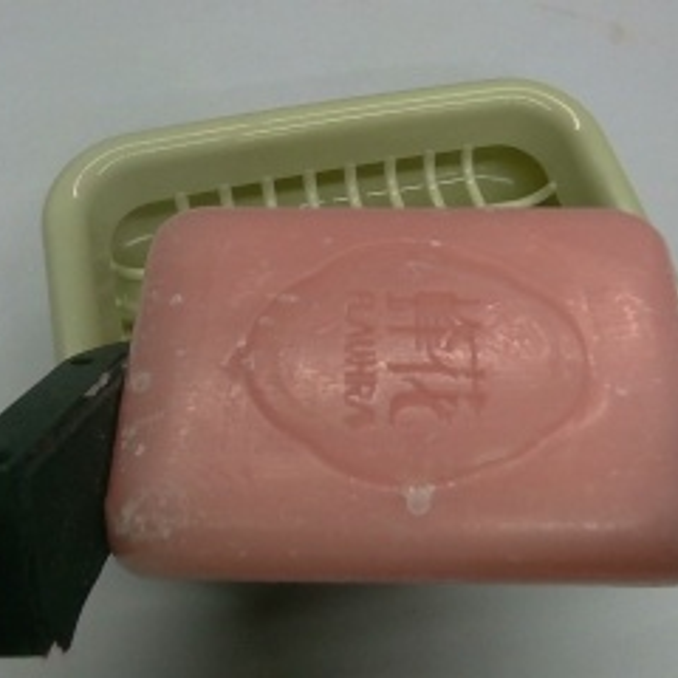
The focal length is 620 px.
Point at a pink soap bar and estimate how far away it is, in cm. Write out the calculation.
Pixel: (413, 405)
Opposite edges: (416, 210), (416, 577)
Size in the image = 577 − 210 = 367 px
Actual size ≈ 4.7 cm
Depth = focal length × actual size ÷ size in the image = 620 × 4.7 ÷ 367 = 7.9 cm
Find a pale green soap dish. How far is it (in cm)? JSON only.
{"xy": [481, 145], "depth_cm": 14.6}
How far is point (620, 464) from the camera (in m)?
0.071
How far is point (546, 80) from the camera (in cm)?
18.6
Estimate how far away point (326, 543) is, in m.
0.068
